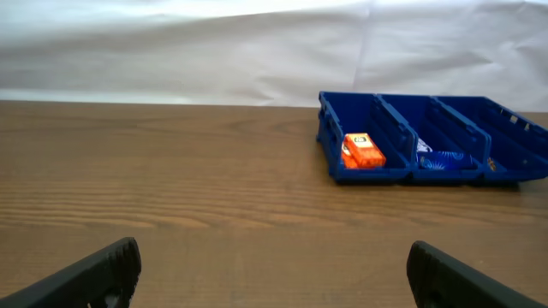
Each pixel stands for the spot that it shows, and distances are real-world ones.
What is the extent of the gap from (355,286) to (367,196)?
14.0 centimetres

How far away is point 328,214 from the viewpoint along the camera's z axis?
342 mm

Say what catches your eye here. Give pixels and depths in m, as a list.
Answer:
- plain white sheet (214,43): 0.540 m

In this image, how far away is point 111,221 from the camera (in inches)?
12.56

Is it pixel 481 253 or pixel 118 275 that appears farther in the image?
pixel 481 253

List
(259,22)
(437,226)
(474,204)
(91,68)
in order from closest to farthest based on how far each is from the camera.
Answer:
(437,226)
(474,204)
(259,22)
(91,68)

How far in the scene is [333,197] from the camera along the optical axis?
36.9 cm

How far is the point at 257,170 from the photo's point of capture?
41.4cm

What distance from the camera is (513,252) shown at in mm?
302

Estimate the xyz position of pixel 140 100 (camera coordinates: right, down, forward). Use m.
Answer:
(-0.278, -0.119, 0.605)

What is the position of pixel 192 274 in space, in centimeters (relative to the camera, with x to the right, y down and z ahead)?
(-7.3, 11.5, 26.6)

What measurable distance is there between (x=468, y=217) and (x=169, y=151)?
0.430 metres

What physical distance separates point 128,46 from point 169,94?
118 millimetres

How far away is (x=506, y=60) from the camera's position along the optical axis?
573 mm

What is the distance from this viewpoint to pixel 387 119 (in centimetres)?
41.5

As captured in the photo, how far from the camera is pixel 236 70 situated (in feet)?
1.872

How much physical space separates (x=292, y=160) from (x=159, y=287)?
0.850 feet

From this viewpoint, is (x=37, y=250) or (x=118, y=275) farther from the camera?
(x=37, y=250)
